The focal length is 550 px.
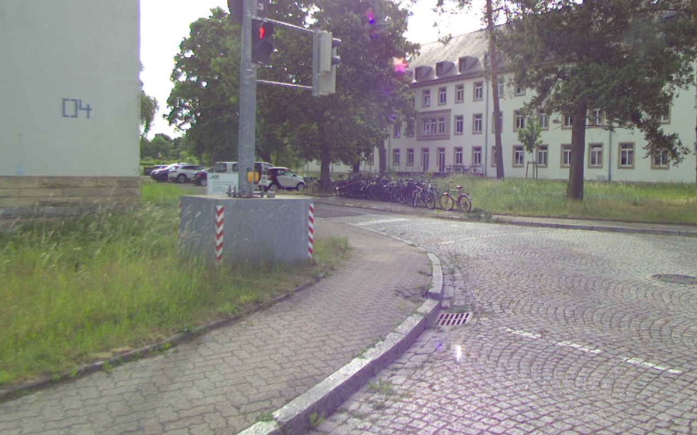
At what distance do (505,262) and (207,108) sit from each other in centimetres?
4583

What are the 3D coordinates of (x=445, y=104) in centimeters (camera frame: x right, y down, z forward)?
(1144, -1268, 6290)

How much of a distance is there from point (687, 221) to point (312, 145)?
62.9 ft

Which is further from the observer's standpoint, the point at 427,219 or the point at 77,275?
the point at 427,219

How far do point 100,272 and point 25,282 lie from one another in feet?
2.16

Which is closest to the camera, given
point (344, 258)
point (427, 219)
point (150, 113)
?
point (344, 258)

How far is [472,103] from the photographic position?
194 ft

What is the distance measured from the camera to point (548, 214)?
1749cm

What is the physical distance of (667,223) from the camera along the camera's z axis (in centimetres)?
1516

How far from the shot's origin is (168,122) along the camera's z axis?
53788 mm

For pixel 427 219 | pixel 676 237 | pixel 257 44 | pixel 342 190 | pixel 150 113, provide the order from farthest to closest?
1. pixel 150 113
2. pixel 342 190
3. pixel 427 219
4. pixel 676 237
5. pixel 257 44

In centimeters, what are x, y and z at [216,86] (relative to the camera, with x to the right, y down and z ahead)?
(-1133, -1098, 4830)

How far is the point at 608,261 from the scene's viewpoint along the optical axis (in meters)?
9.07

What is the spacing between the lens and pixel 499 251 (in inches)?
416

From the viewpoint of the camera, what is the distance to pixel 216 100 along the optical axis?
48970 millimetres

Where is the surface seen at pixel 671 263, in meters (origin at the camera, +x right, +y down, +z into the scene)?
(5.37, 0.75, 8.73)

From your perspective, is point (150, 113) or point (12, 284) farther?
point (150, 113)

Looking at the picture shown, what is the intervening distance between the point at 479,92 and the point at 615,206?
42.9 metres

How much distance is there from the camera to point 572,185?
72.3ft

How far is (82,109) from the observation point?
595 inches

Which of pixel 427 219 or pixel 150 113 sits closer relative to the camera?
pixel 427 219

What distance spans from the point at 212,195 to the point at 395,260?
311 cm

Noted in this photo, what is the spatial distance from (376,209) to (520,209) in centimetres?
528
